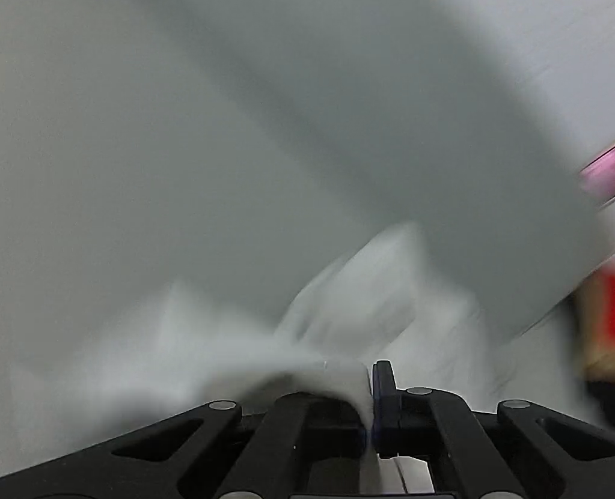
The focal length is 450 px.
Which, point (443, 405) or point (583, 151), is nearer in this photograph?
point (443, 405)

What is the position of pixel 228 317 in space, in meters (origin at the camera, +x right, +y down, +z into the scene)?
(-0.067, 0.056, 0.376)

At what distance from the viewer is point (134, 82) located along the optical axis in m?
0.45

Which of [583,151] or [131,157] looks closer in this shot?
[131,157]

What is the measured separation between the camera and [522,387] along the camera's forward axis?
563 mm

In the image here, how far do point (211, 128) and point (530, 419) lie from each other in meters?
0.47

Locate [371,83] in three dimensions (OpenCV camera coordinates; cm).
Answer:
(7.5, -21.1, 54.3)

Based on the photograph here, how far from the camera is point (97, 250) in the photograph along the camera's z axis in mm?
331

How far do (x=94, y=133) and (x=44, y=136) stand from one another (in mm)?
52

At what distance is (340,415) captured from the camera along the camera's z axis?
0.10 m

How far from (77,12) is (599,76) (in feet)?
2.40

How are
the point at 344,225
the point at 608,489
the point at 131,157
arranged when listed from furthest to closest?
the point at 344,225 > the point at 131,157 > the point at 608,489

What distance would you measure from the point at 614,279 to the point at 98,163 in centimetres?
80.4

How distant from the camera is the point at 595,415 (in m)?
0.57

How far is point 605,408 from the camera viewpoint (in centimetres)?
56.5

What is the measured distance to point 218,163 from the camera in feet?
1.55

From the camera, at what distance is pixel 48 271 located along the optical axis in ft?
0.96
